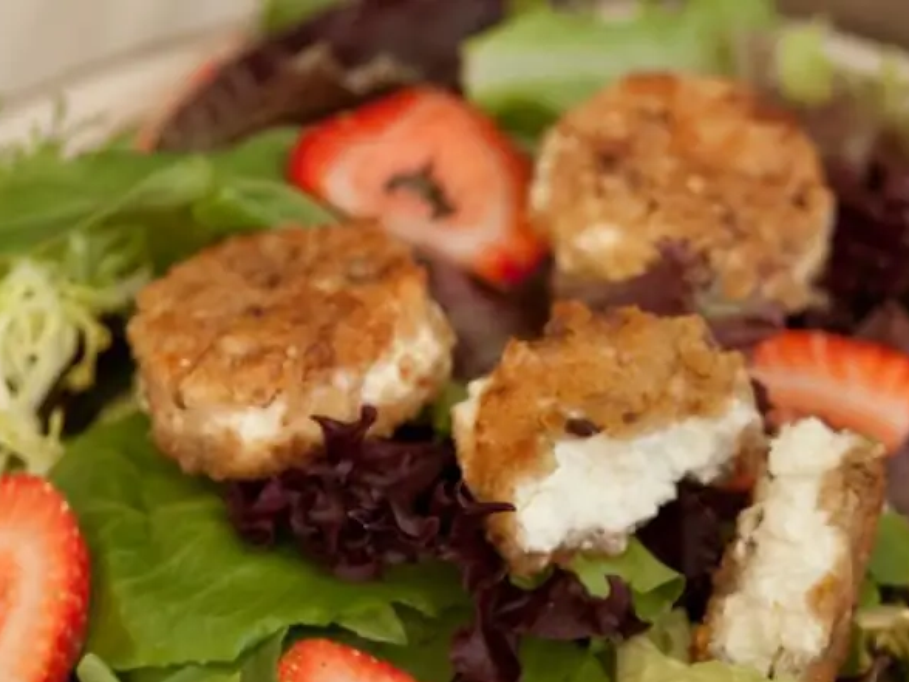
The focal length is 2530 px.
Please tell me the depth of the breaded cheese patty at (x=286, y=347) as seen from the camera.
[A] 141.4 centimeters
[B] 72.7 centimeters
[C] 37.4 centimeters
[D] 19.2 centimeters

[C]

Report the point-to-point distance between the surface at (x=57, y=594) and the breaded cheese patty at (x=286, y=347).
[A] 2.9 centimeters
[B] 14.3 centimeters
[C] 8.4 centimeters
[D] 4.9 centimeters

[D]

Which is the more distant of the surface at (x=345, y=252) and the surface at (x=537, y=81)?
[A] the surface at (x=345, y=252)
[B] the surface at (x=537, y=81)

[B]

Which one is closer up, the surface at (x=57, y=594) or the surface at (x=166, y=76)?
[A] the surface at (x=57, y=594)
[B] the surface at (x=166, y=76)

[A]

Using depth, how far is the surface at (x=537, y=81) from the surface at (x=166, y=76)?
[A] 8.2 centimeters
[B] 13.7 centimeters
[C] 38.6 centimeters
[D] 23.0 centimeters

[A]

